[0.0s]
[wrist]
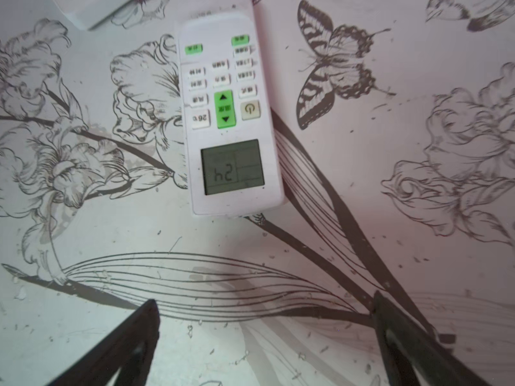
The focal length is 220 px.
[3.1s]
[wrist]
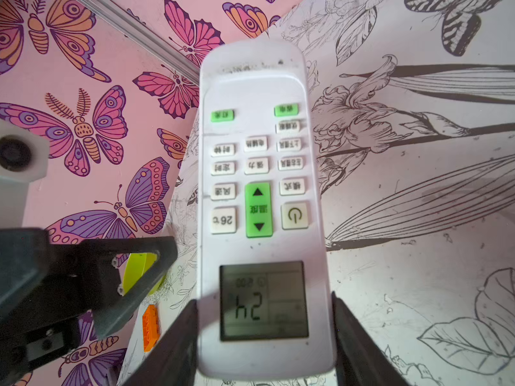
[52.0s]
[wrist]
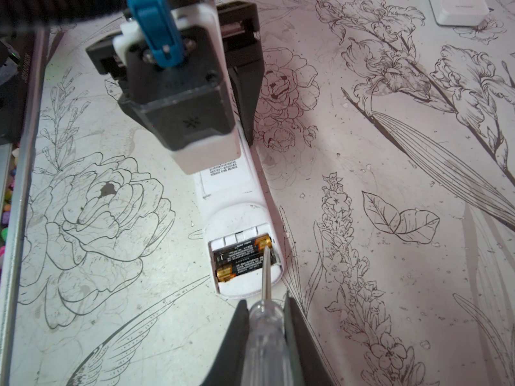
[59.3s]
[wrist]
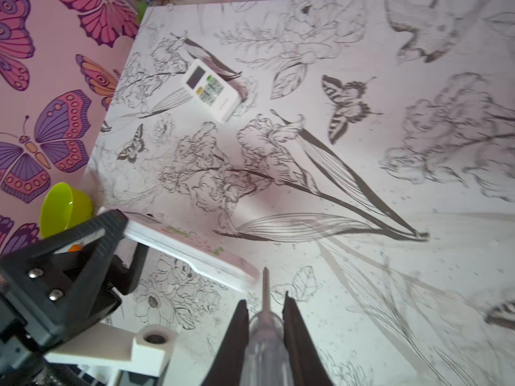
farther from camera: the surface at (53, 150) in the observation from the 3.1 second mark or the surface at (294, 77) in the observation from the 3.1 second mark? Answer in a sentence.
Measured from the camera, the farther of the surface at (53, 150) in the observation from the 3.1 second mark and the surface at (294, 77) in the observation from the 3.1 second mark is the surface at (53, 150) in the observation from the 3.1 second mark.
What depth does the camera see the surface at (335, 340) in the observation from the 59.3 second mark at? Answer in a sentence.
The picture puts the surface at (335, 340) in the observation from the 59.3 second mark at a depth of 247 mm.
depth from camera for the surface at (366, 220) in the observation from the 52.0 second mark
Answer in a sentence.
The depth at the surface at (366, 220) in the observation from the 52.0 second mark is 185 mm.
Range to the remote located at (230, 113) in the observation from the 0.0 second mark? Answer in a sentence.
The remote located at (230, 113) in the observation from the 0.0 second mark has a depth from the camera of 135 mm.
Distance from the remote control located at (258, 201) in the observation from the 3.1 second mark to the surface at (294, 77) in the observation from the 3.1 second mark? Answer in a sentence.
The estimated distance from the remote control located at (258, 201) in the observation from the 3.1 second mark to the surface at (294, 77) in the observation from the 3.1 second mark is 58 mm.
